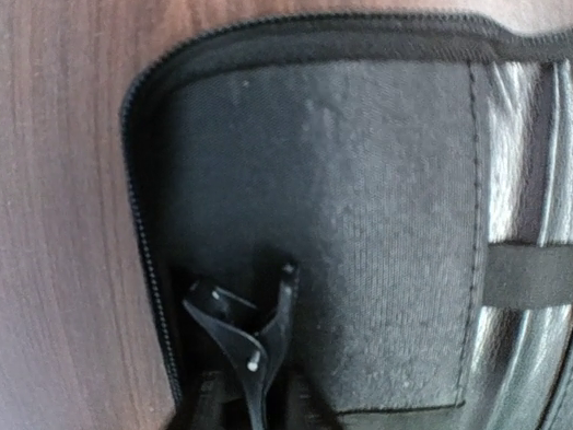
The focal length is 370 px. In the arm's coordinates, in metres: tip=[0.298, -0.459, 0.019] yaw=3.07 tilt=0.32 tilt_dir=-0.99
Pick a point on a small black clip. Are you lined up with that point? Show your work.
Small black clip: pixel (258, 345)
Spot straight below the gripper: (254, 387)
Offset right in the image ≈ 0.003 m
Offset up in the image ≈ 0.019 m
Image right, in the arm's axes = (cos(yaw), sin(yaw)) = (cos(3.07), sin(3.07)) = (-0.997, 0.072)
Image up, in the arm's axes = (-sin(yaw), cos(yaw)) = (-0.072, -0.997)
Move = offset right × image right + offset up × image up = 0.003 × (-0.997, 0.072) + 0.019 × (-0.072, -0.997) = (-0.004, -0.019) m
New position = tip + move = (0.298, -0.459) + (-0.004, -0.019) = (0.294, -0.478) m
Length of the move = √((-0.004)² + (-0.019)²) = 0.019 m
Lined up (within 0.02 m)? 0.019 < 0.02, so yes
